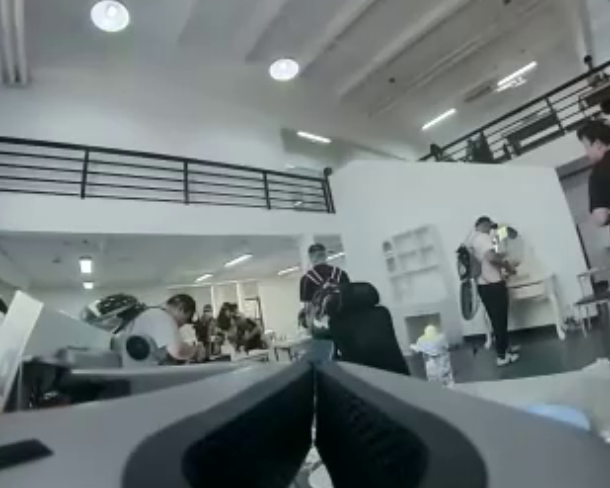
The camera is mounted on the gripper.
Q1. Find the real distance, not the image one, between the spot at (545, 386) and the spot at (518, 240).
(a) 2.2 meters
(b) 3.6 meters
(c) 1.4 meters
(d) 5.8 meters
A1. b

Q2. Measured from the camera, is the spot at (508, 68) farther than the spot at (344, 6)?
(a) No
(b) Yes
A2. b

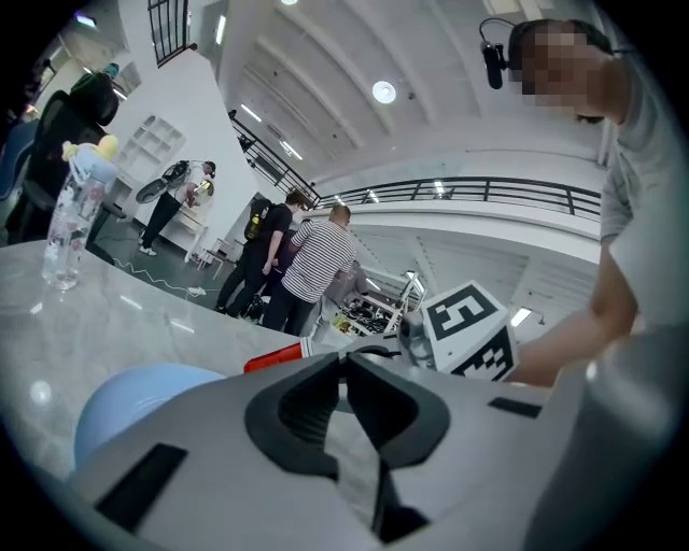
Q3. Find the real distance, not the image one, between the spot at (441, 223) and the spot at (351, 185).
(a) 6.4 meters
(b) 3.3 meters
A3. a

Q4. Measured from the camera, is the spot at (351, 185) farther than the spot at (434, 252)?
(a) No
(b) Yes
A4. b

